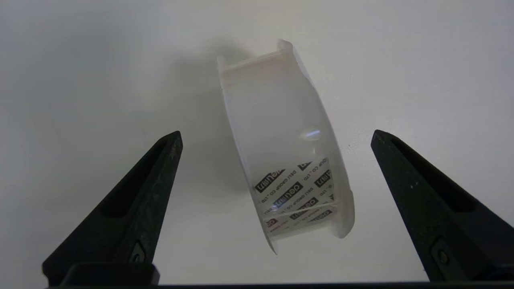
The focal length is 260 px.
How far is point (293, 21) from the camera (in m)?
0.188
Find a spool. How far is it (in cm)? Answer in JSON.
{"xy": [285, 148], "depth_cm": 9.9}
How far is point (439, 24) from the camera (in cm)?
18.7
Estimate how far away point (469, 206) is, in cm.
7.9
